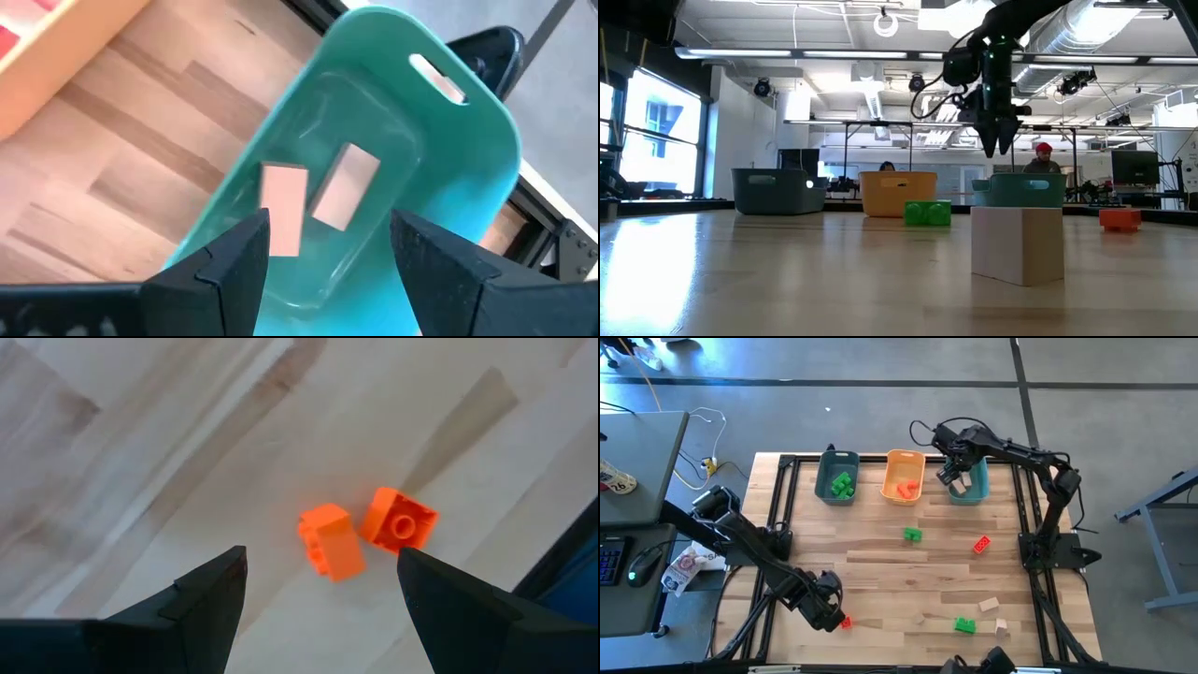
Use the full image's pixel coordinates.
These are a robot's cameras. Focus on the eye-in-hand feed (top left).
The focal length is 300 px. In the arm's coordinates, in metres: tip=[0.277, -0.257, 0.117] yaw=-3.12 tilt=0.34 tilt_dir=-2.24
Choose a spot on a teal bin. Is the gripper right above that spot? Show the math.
Teal bin: pixel (467, 168)
Spot straight below the gripper: (289, 182)
Gap right in the picture ≈ 0.124 m
Gap up in the picture ≈ 0.008 m
Picture right, in the arm's axes = (cos(yaw), sin(yaw)) = (cos(-3.12), sin(-3.12)) = (-1.000, -0.022)
Picture up, in the arm's axes = (-sin(yaw), cos(yaw)) = (0.022, -1.000)
Move = gap right · picture right + gap up · picture up = 0.124 · (-1.000, -0.022) + 0.008 · (0.022, -1.000) = (-0.124, -0.011) m
Target = tip + move = (0.277, -0.257) + (-0.124, -0.011) = (0.153, -0.268) m
Distance to move = √((-0.124)² + (-0.011)²) = 0.124 m
Lined up (within 0.02 m)? 0.124 ≥ 0.02, so no
